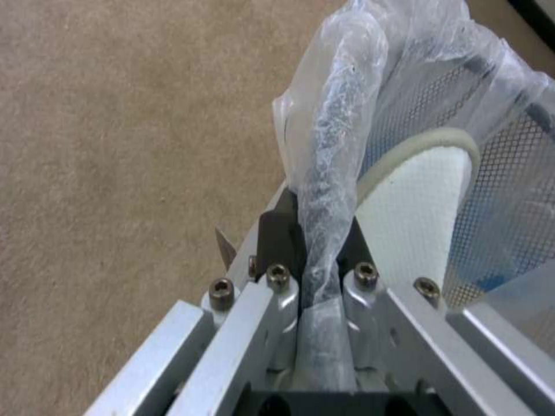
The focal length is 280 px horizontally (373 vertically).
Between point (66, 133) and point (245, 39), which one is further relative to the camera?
point (245, 39)

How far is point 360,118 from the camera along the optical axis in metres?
0.12

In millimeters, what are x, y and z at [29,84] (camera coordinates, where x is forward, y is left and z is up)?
(391, 353, 135)

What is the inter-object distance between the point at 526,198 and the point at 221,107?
16.56 inches

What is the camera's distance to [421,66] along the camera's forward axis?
0.16 metres

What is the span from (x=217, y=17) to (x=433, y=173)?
0.50 meters

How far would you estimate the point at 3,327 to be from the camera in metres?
0.31

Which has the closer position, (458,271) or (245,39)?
(458,271)

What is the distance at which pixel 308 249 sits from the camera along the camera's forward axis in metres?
0.11

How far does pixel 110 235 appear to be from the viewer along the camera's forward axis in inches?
14.79

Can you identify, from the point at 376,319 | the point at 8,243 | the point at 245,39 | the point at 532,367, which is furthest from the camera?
the point at 245,39

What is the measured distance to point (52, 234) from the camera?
35.3 cm

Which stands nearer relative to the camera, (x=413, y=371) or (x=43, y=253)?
(x=413, y=371)

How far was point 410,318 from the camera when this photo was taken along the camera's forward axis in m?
0.07

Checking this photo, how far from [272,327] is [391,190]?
0.12 meters

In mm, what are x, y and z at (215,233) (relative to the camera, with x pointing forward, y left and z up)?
(425, 94, -25)

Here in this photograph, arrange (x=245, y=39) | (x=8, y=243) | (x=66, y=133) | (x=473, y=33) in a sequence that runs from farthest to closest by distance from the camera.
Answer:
(x=245, y=39) → (x=66, y=133) → (x=8, y=243) → (x=473, y=33)

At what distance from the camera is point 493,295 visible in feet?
0.68

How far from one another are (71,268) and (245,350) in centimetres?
38.1

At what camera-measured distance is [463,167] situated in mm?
179

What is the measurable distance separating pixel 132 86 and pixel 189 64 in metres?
0.10

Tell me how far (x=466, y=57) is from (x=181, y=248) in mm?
362

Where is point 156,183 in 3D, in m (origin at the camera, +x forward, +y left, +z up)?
(0.415, 0.181, 0.031)
